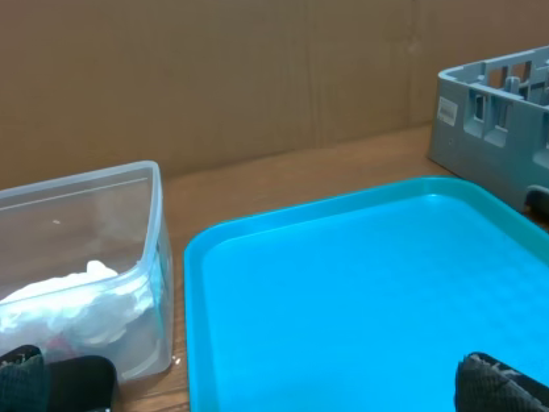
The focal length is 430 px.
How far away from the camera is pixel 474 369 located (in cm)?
9.0

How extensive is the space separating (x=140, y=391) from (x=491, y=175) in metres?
0.390

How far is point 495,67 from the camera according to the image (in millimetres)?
528

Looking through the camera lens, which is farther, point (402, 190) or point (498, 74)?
point (498, 74)

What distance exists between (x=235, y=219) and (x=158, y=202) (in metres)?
0.129

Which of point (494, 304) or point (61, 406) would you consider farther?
point (494, 304)

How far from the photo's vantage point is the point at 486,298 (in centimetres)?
32.5

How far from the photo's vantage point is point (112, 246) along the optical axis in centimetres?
42.7

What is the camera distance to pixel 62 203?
39.7cm

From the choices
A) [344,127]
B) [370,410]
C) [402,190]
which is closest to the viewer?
[370,410]

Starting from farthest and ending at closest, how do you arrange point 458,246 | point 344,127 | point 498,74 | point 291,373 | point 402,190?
point 344,127 > point 498,74 > point 402,190 > point 458,246 > point 291,373

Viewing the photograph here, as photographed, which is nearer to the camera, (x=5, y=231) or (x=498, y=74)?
(x=5, y=231)

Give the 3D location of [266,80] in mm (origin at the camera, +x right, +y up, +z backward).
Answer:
(-11, 165, -573)

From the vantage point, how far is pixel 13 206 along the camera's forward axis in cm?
39.0

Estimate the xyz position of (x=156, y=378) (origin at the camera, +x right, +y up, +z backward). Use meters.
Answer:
(-0.086, -0.125, -0.301)

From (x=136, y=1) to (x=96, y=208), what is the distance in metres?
0.264

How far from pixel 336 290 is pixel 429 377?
0.103 meters

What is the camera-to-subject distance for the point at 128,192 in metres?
0.403

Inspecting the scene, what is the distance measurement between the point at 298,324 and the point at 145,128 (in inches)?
14.68

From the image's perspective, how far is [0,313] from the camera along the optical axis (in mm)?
245

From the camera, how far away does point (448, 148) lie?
512 mm

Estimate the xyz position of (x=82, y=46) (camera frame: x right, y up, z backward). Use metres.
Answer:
(-0.236, 0.196, -0.518)

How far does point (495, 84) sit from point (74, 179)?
500mm
